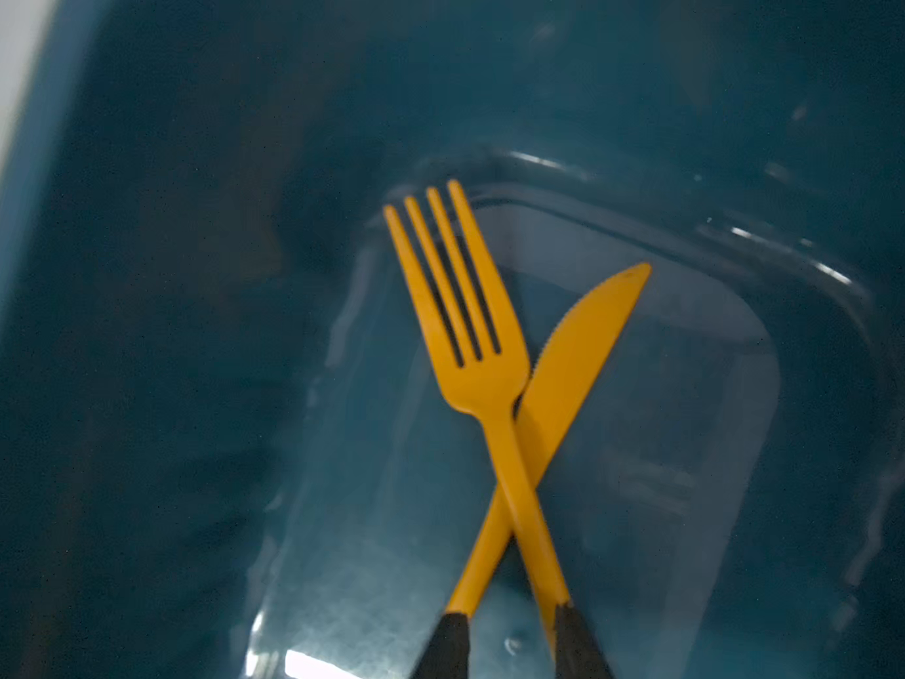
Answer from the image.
- the blue bin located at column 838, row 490 forward separation from the gripper tips along the gripper's axis: 1.8 centimetres.
- the blue bin side-to-side offset relative to the gripper: 7.9 centimetres to the right.
- the fork located at column 484, row 378 position wrt fingertips: 0.3 centimetres to the left, 4.1 centimetres up and 3.2 centimetres forward.
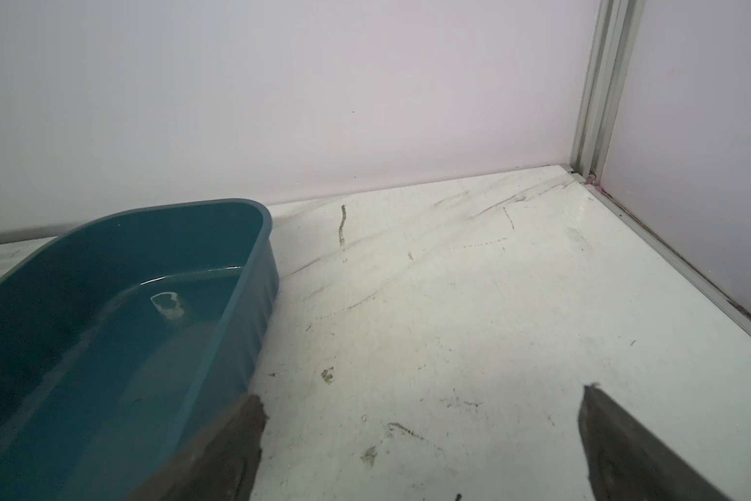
- the blue tub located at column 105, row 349 forward separation from the gripper tips along the gripper's axis: 11.3 centimetres.
- the blue tub side-to-side offset relative to the gripper: 22.1 centimetres to the left.
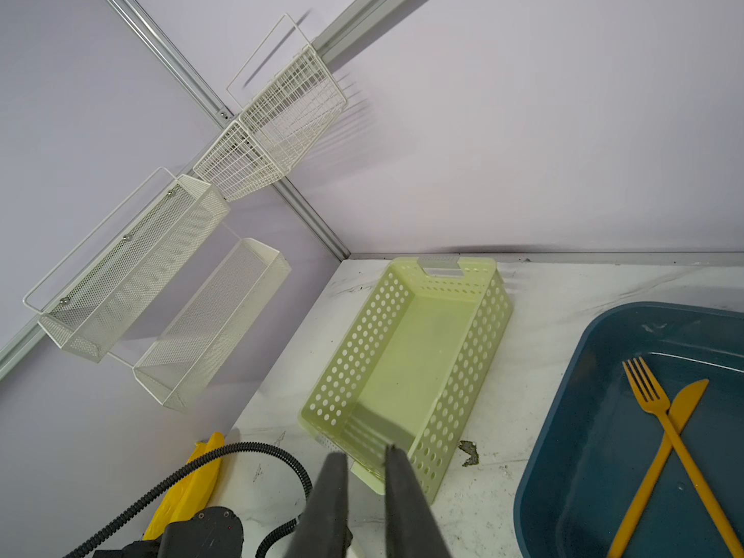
- the green basket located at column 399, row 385 forward separation from the gripper tips along the gripper's axis: 33.1 centimetres.
- the fork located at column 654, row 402 side-to-side offset relative to the gripper: 27.3 centimetres to the right.
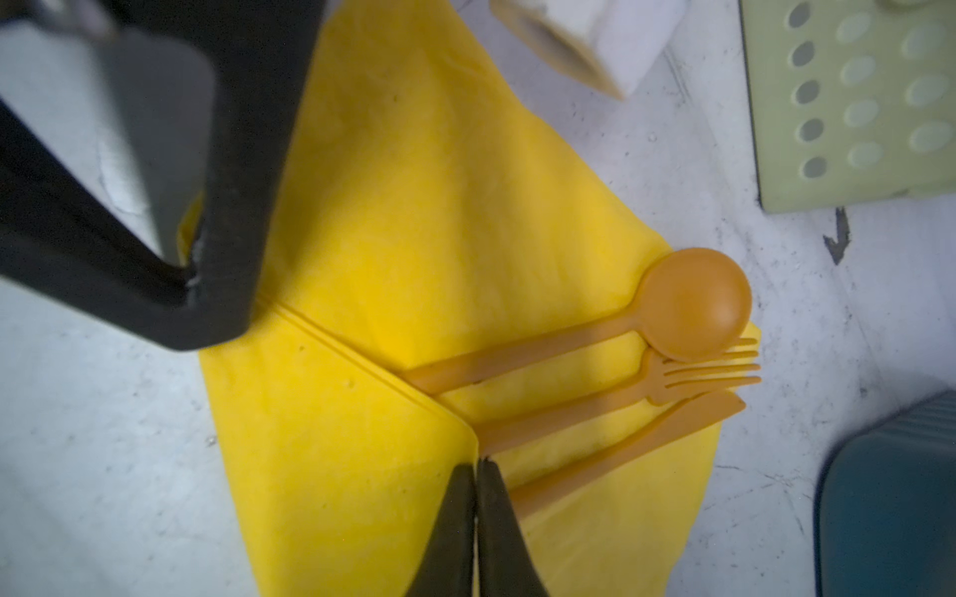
- the fork located at column 665, row 382 forward separation from the gripper tips along the gripper's axis: 3.9 centimetres.
- the fork located at column 665, row 382 side-to-side offset relative to the gripper: 7.6 centimetres to the right.
